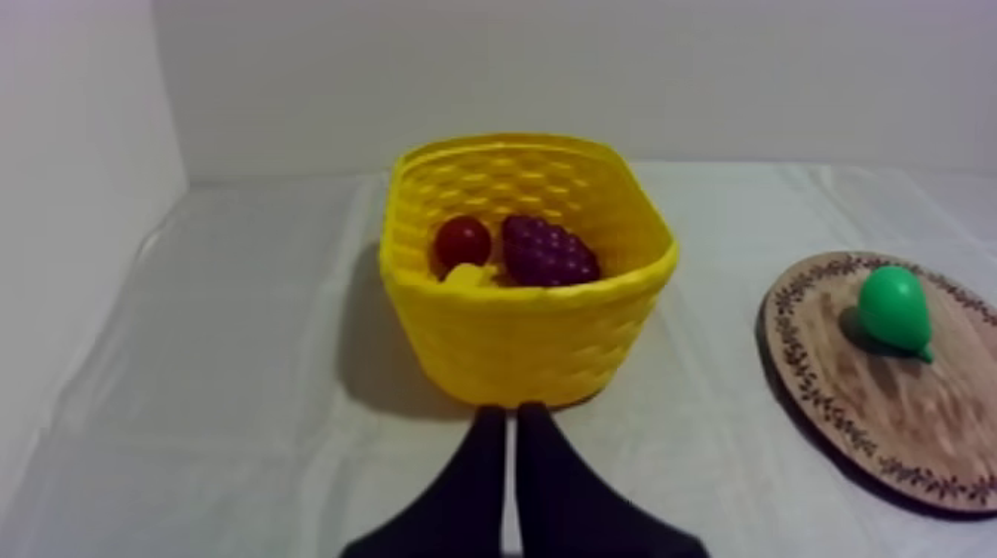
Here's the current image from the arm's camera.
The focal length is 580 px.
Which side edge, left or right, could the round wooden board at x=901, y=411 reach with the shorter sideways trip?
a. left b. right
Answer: b
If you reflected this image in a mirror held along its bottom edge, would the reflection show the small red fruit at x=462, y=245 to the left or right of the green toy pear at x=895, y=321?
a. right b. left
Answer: b
